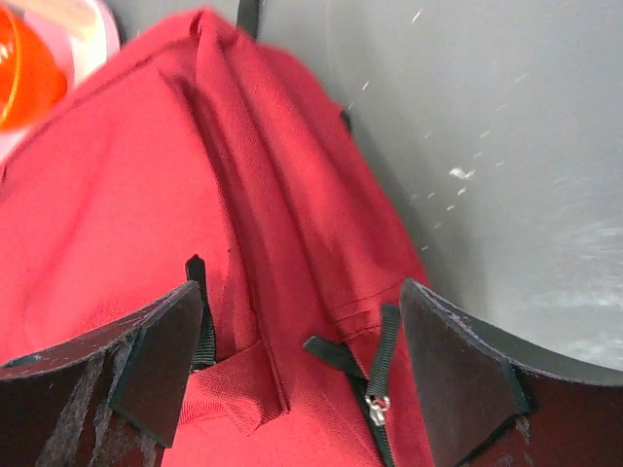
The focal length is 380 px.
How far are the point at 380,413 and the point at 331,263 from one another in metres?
0.073

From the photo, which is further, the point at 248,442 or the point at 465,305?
the point at 465,305

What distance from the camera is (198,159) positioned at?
0.184m

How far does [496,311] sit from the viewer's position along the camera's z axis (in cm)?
21.7

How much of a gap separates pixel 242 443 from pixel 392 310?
0.102 meters

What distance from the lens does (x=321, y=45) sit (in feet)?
0.892

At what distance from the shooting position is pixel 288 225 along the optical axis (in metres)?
0.187

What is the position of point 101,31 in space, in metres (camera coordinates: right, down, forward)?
(-0.190, -0.186, 0.341)

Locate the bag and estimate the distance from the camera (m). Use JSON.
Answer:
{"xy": [127, 195], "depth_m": 0.205}

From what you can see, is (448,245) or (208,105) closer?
(208,105)

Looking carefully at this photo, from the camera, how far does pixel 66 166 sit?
23.3cm

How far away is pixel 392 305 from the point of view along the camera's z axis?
183 mm

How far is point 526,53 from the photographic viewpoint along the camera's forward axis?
212 millimetres

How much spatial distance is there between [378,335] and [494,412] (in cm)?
10.5

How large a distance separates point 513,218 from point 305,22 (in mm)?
200

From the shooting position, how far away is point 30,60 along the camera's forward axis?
0.319 meters

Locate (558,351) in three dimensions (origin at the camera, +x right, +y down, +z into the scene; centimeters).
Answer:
(13.3, 6.2, 20.3)
